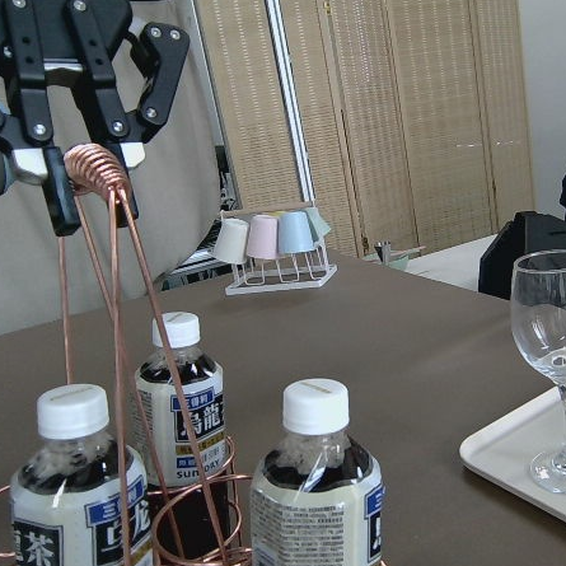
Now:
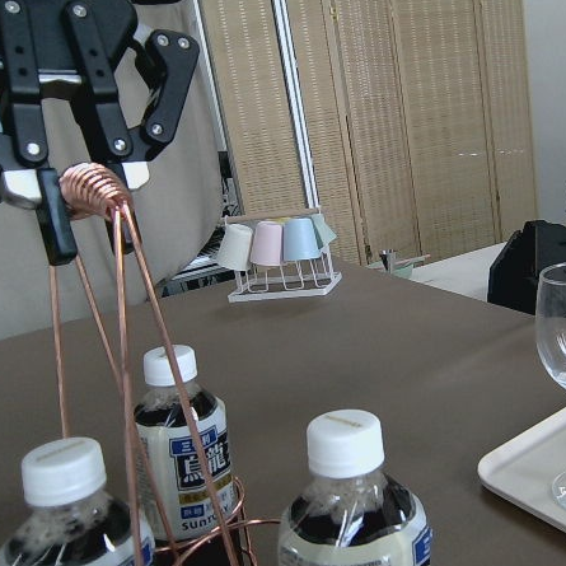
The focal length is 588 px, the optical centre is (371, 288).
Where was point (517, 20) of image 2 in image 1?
[511, 12]
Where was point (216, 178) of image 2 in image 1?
[214, 173]
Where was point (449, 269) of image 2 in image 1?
[443, 260]
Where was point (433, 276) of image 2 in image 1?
[427, 267]
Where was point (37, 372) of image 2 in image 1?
[39, 364]
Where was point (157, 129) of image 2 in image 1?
moved
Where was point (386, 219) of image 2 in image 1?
[382, 211]
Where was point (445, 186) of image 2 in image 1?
[442, 178]
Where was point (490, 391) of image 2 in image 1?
[476, 377]
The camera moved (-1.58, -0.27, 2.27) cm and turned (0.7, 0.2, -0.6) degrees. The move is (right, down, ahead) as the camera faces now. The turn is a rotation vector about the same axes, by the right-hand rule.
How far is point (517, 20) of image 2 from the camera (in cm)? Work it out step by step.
In image 1: (511, 12)
Lens distortion: small
Without the rotation = (511, 12) rotated by (-0.7, -0.2, 0.6) degrees = (511, 22)
Shift in x = 511 - 517 = -6 px, too small to triangulate
Depth by eye: about 255.4 cm
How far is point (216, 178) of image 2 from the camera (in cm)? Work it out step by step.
In image 1: (214, 173)
Lens distortion: small
Without the rotation = (214, 173) rotated by (-0.7, -0.2, 0.6) degrees = (213, 179)
Shift in x = 213 - 216 = -3 px, too small to triangulate
Depth by eye: about 211.0 cm
